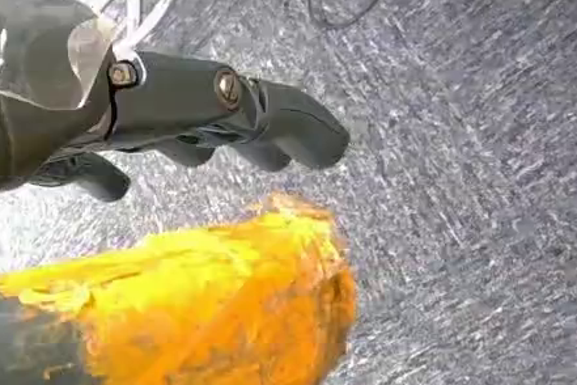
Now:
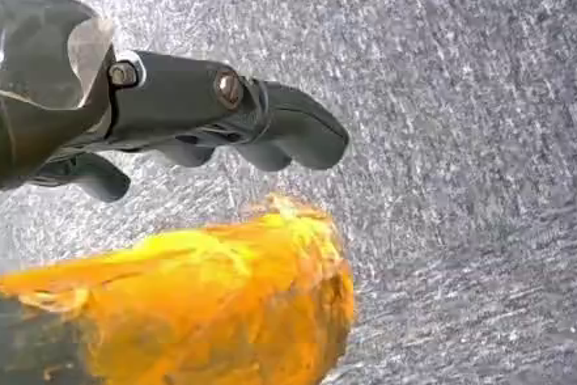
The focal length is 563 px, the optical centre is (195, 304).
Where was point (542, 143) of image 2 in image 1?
[412, 221]
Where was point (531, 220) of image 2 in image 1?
[416, 287]
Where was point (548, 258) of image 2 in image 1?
[436, 318]
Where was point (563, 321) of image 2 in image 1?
[457, 371]
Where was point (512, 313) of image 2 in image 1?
[415, 370]
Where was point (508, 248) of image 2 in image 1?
[402, 313]
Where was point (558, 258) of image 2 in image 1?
[443, 317]
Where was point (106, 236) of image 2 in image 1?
hidden
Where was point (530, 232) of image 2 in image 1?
[417, 297]
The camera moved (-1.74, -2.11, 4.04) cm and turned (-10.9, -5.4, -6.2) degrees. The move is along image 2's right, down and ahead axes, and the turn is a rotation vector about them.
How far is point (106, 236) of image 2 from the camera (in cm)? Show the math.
Match in image 1: hidden, so can't triangulate
Depth ≈ 97.4 cm
